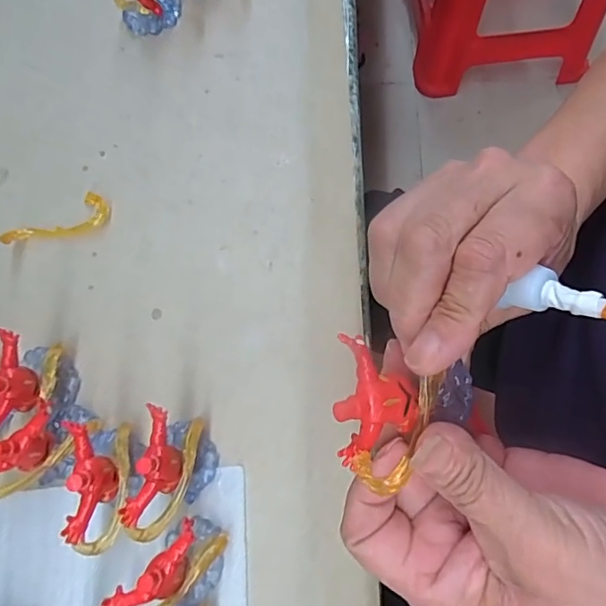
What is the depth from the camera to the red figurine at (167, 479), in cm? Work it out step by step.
Opposite edges: (164, 411), (129, 538)
Physical size across the view ≈ 6.2 cm
Apparent size = √((164 − 129)² + (538 − 411)²) = 132 px
Focal length ≈ 510 px
Distance = focal length × physical size ÷ apparent size = 510 × 6.2 ÷ 132 = 24.0 cm
